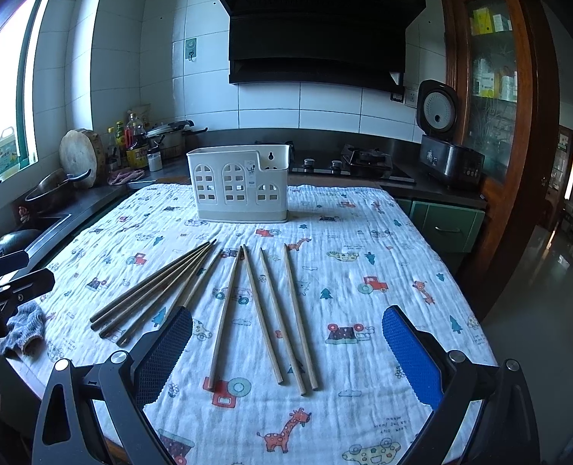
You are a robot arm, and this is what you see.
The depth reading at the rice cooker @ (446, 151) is seventy-eight centimetres.
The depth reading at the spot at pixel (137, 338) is twenty-one centimetres.
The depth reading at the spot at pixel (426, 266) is thirty-four centimetres.
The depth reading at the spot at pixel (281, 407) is sixteen centimetres.
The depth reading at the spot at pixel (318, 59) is ninety-two centimetres.
